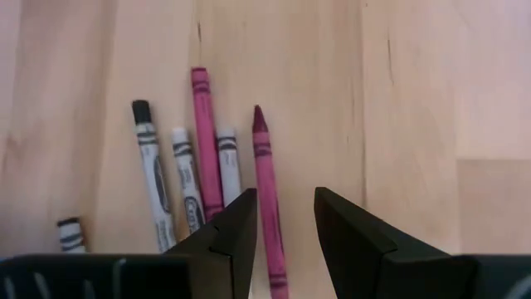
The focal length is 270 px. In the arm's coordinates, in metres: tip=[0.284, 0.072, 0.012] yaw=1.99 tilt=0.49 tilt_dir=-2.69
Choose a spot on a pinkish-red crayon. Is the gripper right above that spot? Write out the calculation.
Pinkish-red crayon: at (260, 132)
Spot straight below the gripper: (285, 195)
Error right in the image ≈ -0.012 m
Error up in the image ≈ 0.030 m
Image right, in the arm's axes = (cos(yaw), sin(yaw)) = (cos(1.99), sin(1.99)) = (-0.407, 0.913)
Image up, in the arm's axes = (-sin(yaw), cos(yaw)) = (-0.913, -0.407)
Move = error right × image right + error up × image up = -0.012 × (-0.407, 0.913) + 0.030 × (-0.913, -0.407) = (-0.023, -0.023) m
Goal = tip + move = (0.284, 0.072) + (-0.023, -0.023) = (0.261, 0.049) m
Distance to move = √((-0.023)² + (-0.023)²) = 0.033 m
Lined up (within 0.02 m)? 0.033 ≥ 0.02, so no
